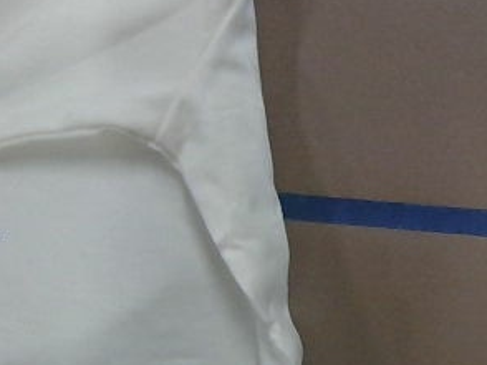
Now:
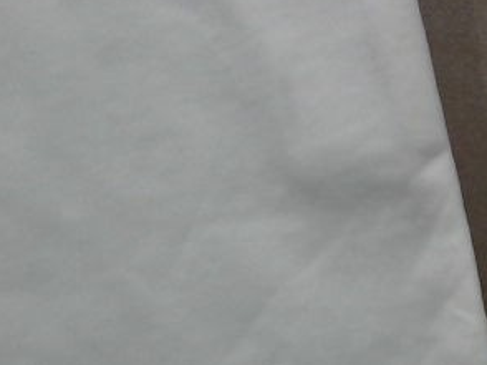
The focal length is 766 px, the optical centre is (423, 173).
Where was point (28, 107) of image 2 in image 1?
out of view
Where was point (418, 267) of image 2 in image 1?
out of view
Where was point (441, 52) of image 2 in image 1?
out of view
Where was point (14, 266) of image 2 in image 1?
out of view
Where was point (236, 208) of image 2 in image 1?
out of view
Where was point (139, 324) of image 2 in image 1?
out of view
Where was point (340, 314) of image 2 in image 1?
out of view
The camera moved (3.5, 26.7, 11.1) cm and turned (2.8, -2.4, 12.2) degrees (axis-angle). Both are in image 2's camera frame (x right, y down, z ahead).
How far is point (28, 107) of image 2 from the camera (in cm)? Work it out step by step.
Match in image 1: out of view, so can't triangulate
Depth by eye ≈ 16.7 cm
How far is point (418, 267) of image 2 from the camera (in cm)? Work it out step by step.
Match in image 1: out of view, so can't triangulate
Depth by eye ≈ 15.7 cm
